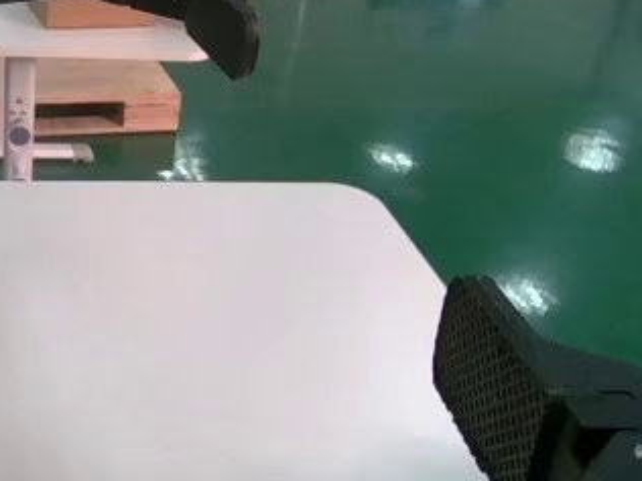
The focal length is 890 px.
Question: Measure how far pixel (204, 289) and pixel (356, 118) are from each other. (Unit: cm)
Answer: Roughly 249.6 cm in a straight line.

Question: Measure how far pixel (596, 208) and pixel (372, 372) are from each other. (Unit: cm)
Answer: Roughly 231.3 cm in a straight line.

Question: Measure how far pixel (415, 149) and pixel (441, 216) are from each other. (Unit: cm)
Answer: Roughly 40.0 cm in a straight line.

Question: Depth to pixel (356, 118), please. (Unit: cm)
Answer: It's roughly 322.8 cm from the lens.

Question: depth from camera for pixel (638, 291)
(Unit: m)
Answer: I'd estimate 2.565 m.

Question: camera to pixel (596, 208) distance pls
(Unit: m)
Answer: Around 2.903 m.

